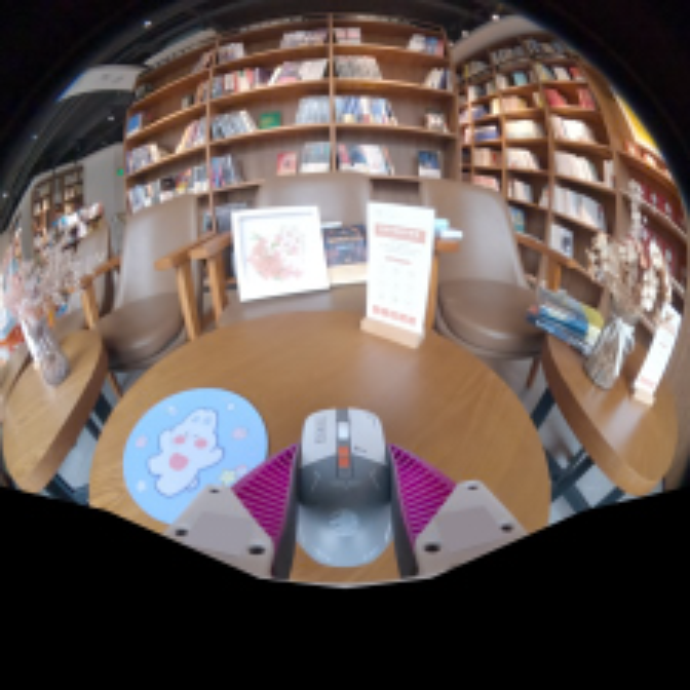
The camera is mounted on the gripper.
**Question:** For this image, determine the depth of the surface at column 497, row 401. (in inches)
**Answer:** 12.6 inches.

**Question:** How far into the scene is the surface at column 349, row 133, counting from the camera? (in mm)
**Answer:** Depth: 1500 millimetres.

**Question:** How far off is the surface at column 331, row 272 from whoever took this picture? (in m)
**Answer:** The surface at column 331, row 272 sits about 0.881 metres away.

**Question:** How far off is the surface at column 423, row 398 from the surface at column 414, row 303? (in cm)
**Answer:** Best guess: 15.1 centimetres.

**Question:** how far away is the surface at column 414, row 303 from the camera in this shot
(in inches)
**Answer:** Maybe 15.9 inches.

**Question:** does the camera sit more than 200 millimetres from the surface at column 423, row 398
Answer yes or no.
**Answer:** Yes

